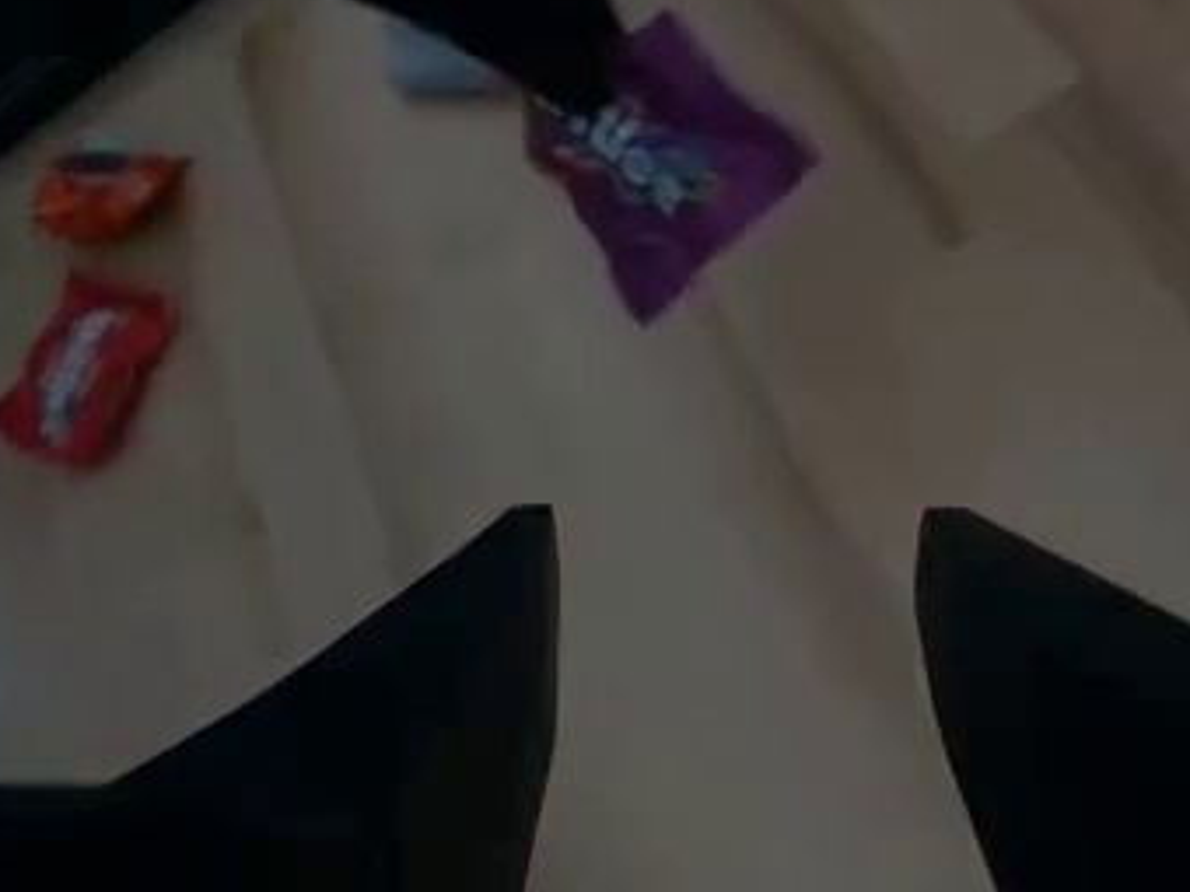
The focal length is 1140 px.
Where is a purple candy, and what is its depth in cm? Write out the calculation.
Location: (677, 169)
Edges: (585, 220), (729, 88)
Size in the image = √((729 − 585)² + (220 − 88)²) = 195 px
True size ≈ 4.6 cm
Depth = focal length × true size / size in the image = 1140 × 4.6 / 195 = 26.9 cm
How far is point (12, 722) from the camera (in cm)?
43.3
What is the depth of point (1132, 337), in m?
0.31
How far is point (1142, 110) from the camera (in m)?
0.34
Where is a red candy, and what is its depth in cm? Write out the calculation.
Location: (61, 414)
Edges: (35, 454), (137, 290)
Size in the image = √((137 − 35)² + (454 − 290)²) = 193 px
True size ≈ 7.9 cm
Depth = focal length × true size / size in the image = 1140 × 7.9 / 193 = 46.7 cm
